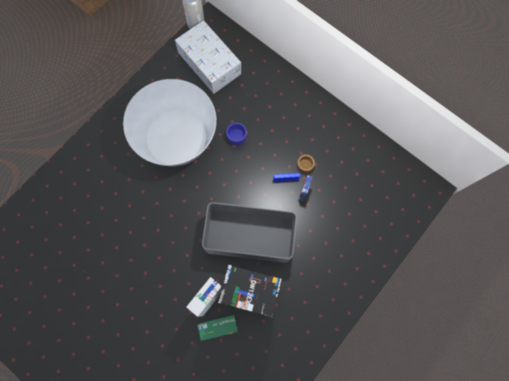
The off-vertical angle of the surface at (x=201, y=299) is 90°.
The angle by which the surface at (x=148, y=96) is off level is 74°.
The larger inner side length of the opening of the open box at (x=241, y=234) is 23 cm.
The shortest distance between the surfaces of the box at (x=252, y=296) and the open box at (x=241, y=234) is 4 cm.
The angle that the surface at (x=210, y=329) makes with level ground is 0°.
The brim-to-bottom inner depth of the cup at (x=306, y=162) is 3 cm.
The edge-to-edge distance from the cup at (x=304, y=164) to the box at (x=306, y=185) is 3 cm.
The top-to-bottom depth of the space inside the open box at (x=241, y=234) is 9 cm.
